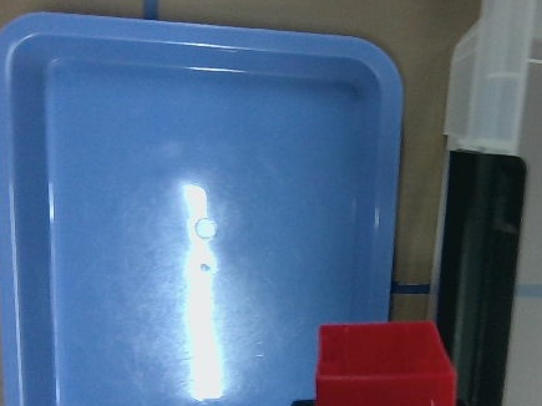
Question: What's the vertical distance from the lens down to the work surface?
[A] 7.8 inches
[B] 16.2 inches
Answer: [B]

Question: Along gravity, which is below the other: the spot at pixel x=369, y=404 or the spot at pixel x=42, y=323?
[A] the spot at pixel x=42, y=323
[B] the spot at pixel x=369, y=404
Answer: [A]

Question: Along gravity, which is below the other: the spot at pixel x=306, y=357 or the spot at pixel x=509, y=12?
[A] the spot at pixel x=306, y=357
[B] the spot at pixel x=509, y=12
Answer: [A]

